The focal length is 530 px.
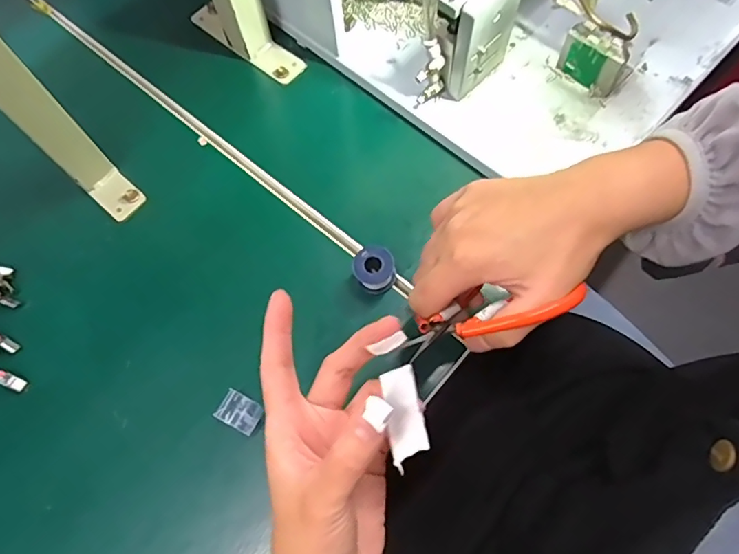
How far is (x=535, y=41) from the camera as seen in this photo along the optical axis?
1.512ft

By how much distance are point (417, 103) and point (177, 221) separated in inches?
8.61

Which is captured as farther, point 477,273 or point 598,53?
point 598,53

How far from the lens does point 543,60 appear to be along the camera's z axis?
1.480 ft

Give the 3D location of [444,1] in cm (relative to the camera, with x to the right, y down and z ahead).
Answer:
(5.2, -19.2, 36.8)

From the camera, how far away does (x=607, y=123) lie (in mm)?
422

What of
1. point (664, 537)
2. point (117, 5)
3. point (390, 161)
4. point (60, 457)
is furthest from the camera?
point (117, 5)

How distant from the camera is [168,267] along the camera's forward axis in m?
0.415

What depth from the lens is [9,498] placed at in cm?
35.5

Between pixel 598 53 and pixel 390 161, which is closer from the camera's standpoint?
pixel 598 53

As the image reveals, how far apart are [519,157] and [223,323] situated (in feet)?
0.860

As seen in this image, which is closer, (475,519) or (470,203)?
(470,203)

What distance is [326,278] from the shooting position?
40.3cm

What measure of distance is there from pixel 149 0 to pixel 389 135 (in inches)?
16.17

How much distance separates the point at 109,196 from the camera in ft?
1.429

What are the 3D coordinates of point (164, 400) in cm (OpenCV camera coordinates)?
(-14.5, 8.7, 37.4)

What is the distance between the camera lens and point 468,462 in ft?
1.760

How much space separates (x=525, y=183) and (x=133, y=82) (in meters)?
0.375

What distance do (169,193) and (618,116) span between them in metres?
0.370

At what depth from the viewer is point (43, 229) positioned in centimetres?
43.0

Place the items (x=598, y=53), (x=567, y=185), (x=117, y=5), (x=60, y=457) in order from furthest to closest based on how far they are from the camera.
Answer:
(x=117, y=5) → (x=598, y=53) → (x=60, y=457) → (x=567, y=185)

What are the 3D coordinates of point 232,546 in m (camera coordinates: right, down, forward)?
(-0.087, 0.171, 0.336)

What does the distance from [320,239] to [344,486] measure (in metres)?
0.223
